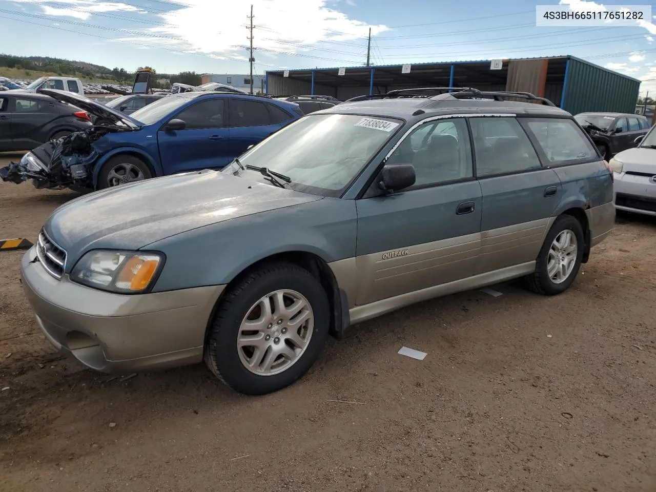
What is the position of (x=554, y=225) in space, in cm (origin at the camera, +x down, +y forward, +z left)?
(-18, 432, -197)

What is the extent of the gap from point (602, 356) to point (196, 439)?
2817 mm

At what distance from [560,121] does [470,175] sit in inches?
59.3

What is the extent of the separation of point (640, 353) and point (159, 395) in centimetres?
332

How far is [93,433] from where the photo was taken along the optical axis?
2535 mm

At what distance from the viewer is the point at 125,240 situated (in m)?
2.54

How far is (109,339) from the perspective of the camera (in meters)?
2.39

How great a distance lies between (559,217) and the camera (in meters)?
4.38

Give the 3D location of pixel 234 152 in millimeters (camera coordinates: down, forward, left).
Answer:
(-1436, 7676, 1444)

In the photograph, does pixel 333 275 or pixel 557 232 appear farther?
pixel 557 232

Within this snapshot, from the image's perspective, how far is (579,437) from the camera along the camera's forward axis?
2.63 metres

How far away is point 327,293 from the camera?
3.12 m

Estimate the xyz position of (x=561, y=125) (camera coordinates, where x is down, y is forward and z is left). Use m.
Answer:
(-1.11, 4.57, -2.15)

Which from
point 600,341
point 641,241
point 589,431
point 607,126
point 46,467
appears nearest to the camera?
point 46,467

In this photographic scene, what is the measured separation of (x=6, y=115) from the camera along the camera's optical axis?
11.1m

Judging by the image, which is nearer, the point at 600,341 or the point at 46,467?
the point at 46,467

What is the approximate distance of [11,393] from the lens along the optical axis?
2.81 meters

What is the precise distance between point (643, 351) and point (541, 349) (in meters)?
0.76

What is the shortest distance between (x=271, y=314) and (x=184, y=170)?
16.9 feet

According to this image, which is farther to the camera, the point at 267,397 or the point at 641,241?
the point at 641,241

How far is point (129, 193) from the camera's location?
328 centimetres

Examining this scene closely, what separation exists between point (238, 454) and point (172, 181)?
1970 millimetres

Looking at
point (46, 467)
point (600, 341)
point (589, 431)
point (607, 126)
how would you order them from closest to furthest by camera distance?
point (46, 467)
point (589, 431)
point (600, 341)
point (607, 126)
